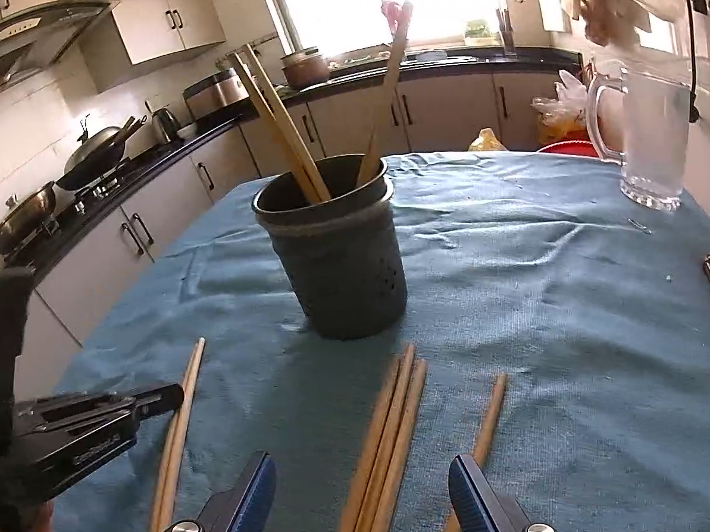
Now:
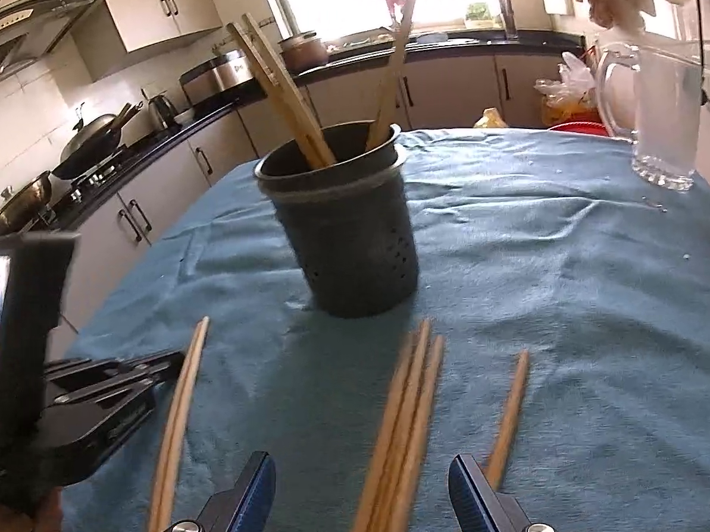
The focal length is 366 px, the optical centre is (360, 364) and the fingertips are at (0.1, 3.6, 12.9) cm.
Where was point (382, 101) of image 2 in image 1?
[374, 133]
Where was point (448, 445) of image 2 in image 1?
[428, 460]
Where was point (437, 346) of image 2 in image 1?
[420, 368]
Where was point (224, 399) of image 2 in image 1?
[222, 415]
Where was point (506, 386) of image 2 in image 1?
[484, 406]
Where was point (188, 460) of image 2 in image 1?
[188, 470]
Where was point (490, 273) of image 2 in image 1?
[475, 298]
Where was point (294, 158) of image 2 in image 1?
[290, 188]
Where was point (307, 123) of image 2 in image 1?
[303, 154]
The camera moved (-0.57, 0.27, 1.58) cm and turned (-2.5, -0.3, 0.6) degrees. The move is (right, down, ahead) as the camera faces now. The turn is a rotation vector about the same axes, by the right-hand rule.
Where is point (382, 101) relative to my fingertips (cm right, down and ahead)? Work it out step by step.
In image 1: (374, 133)
Lens distortion: too large to triangulate
Depth ≈ 16.0 cm
Right of the camera ≈ 1.2 cm
Down from the camera ≈ -14.2 cm
From the fingertips = (right, down, depth) - fingertips = (1.2, -14.2, 16.0) - (0.1, 3.6, 12.9) = (1.1, -17.8, 3.1) cm
Would the fingertips close on that exact spot? no
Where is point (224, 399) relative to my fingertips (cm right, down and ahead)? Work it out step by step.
In image 1: (222, 415)
Lens distortion: small
Corrected for the turn = (222, 415) rotated by (2.5, 0.3, -0.6) degrees = (225, 400)
Shift in x = 225 - 224 = 1 px, too small to triangulate
Depth ≈ 21.4 cm
Right of the camera ≈ -8.4 cm
Down from the camera ≈ 2.2 cm
From the fingertips = (right, down, depth) - fingertips = (-8.4, 2.2, 21.4) - (0.1, 3.6, 12.9) = (-8.5, -1.4, 8.5) cm
Would the fingertips close on that exact spot? no
